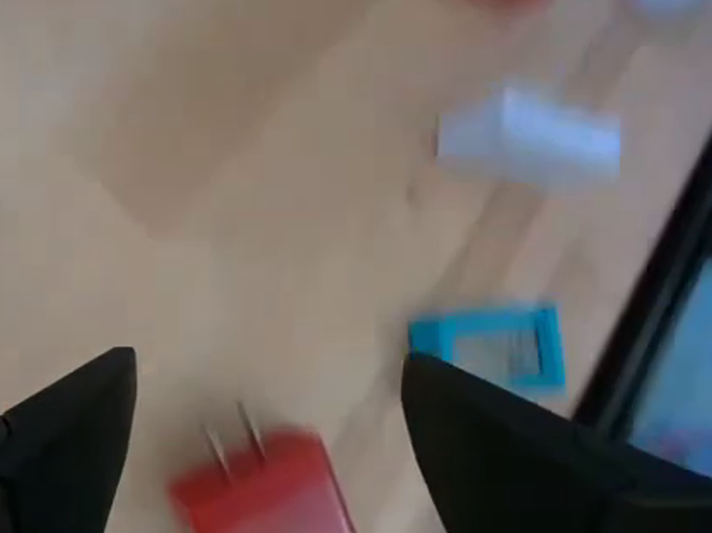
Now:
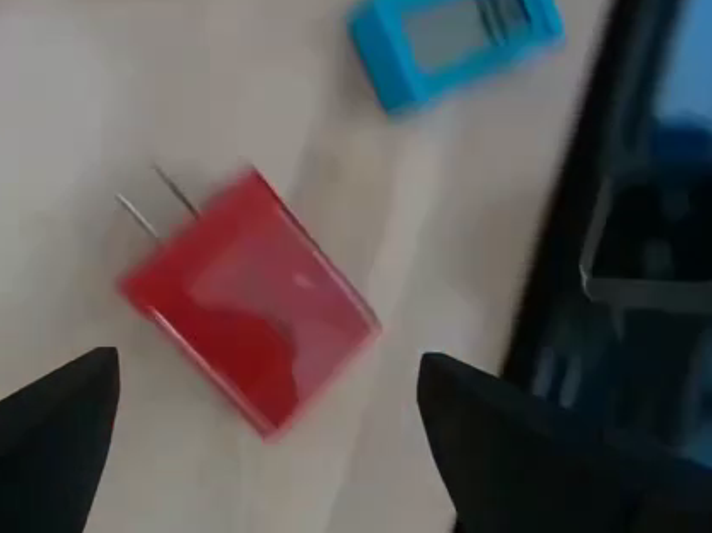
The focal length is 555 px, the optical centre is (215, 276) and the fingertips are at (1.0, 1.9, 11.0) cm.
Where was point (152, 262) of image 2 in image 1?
[209, 484]
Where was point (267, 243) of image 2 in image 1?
[311, 509]
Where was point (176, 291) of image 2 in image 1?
[221, 520]
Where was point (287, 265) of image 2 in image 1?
out of view
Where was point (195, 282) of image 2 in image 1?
[242, 522]
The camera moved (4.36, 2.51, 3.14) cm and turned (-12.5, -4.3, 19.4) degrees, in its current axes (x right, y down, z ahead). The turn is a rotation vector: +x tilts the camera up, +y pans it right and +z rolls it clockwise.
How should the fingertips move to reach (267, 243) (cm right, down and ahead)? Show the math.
Same point in image 1: (311, 509)
Lens distortion: small
Corrected for the turn = (311, 509) rotated by (12.5, 4.3, -19.4) degrees = (397, 333)
Parallax in x = 397 - 267 = 130 px
Pixels from centre = 397 - 215 = 182 px
Depth = (focal length · move right - pixels from centre · move ahead) / parallax = (555 · 4.36 - 182 · 3.14) / 130 = (2419.8 - 571.48) / 130 = 1848.32 / 130 = 14.2 cm
Right of the camera = (x - centre x) · depth / focal length = (267 - 215) · 14.2 / 555 = 1.3 cm
Down from the camera = (y - centre y) · depth / focal length = (243 - 276) · 14.2 / 555 = -0.8 cm
Offset = (right, down, depth) - fingertips = (1.3, -0.8, 14.2) - (1.0, 1.9, 11.0) = (0.3, -2.7, 3.2) cm
Would closing now pinch that exact spot? no
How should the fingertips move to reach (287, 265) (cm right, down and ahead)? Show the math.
Same point in image 1: out of view, so can't triangulate
Depth ≈ 14.1 cm
Right of the camera = (x - centre x) · depth / focal length = (287 - 215) · 14.1 / 555 = 1.8 cm
Down from the camera = (y - centre y) · depth / focal length = (265 - 276) · 14.1 / 555 = -0.3 cm
Offset = (right, down, depth) - fingertips = (1.8, -0.3, 14.1) - (1.0, 1.9, 11.0) = (0.8, -2.2, 3.1) cm
Would closing now pinch that exact spot? no
